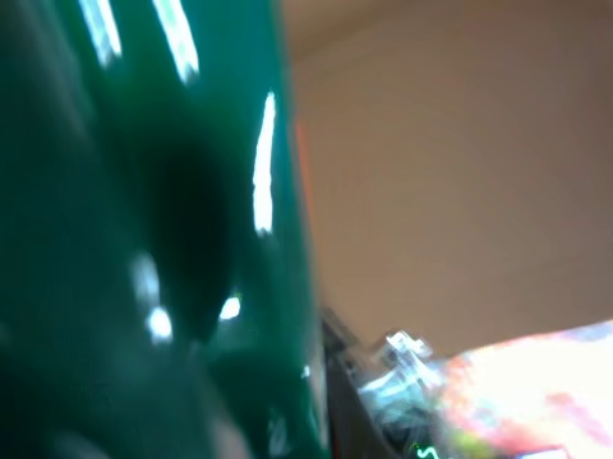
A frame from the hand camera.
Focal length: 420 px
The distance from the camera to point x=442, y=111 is 94.9 cm.
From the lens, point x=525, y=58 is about 88.8 cm away.
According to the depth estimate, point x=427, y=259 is 104.0 cm from the camera.
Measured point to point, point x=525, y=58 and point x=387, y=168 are 37.2 cm apart.
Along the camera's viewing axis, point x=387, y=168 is 100.7 cm out.
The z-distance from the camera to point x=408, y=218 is 102.5 cm.
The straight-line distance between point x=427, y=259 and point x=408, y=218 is 11.5 cm.
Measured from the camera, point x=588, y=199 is 92.8 cm away.
